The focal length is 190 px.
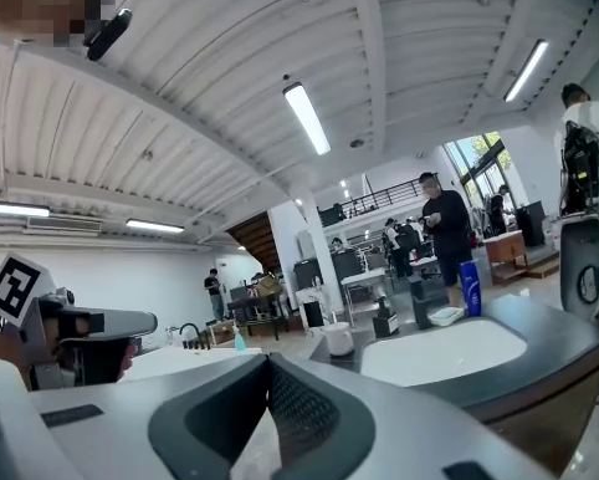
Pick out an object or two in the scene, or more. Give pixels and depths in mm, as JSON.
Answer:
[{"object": "cup", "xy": [337, 342], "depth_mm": 555}]

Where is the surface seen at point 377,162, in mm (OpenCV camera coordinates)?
(1447, -1445, 3345)

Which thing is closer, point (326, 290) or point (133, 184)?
point (133, 184)

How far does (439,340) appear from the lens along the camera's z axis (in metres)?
0.455

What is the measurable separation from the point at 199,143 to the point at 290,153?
1.381 metres

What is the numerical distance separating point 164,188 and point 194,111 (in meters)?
1.502

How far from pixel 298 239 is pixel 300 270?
1440 mm

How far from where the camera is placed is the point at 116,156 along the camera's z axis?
152.9 centimetres

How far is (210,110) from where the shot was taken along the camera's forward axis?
1.655 meters

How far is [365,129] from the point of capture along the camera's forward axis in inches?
104.69

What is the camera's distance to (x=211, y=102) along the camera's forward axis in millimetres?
1574

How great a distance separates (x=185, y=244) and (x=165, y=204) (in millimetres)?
1984

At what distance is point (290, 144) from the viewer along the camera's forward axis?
2.672 m

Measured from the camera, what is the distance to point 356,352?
544 mm

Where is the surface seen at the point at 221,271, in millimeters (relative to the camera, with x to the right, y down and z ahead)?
(-2219, 887, 5010)

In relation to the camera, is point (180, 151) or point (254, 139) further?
point (254, 139)

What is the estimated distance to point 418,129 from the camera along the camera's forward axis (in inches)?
114.80

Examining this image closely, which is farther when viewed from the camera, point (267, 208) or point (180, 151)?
point (267, 208)
